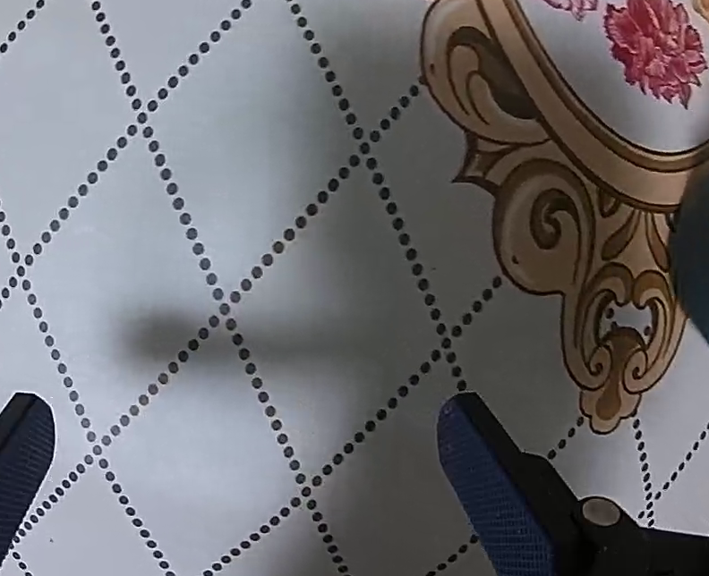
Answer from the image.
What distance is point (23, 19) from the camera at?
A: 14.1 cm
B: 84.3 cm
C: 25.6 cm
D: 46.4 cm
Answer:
A
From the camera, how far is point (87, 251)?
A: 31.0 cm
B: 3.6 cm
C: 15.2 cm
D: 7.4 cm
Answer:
C
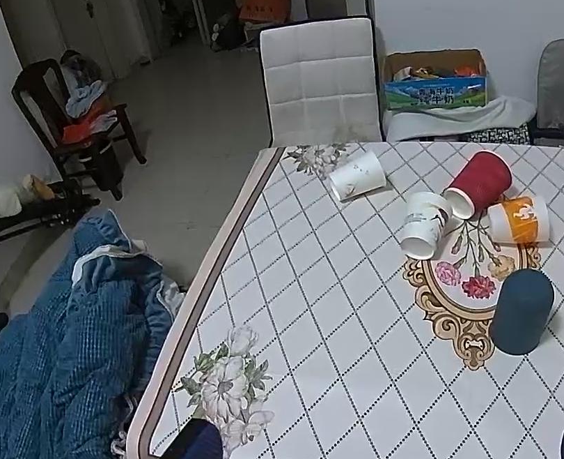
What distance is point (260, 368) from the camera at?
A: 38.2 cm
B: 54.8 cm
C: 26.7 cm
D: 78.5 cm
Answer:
B
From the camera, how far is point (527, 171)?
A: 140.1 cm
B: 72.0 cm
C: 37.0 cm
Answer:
B
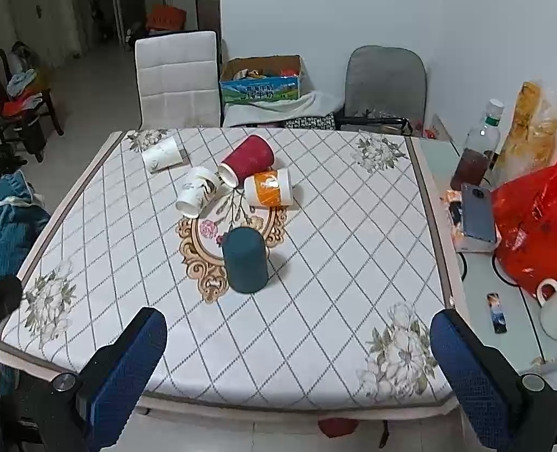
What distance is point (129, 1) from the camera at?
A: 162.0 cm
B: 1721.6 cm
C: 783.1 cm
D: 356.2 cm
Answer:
D
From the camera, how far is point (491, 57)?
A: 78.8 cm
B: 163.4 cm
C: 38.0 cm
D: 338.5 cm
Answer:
A
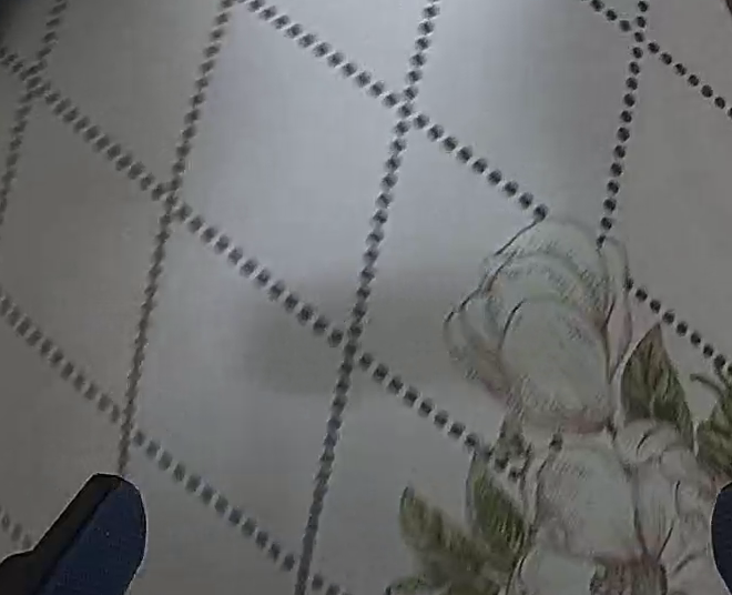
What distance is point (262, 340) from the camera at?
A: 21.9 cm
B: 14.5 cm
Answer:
B
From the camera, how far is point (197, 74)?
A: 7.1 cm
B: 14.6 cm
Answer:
B
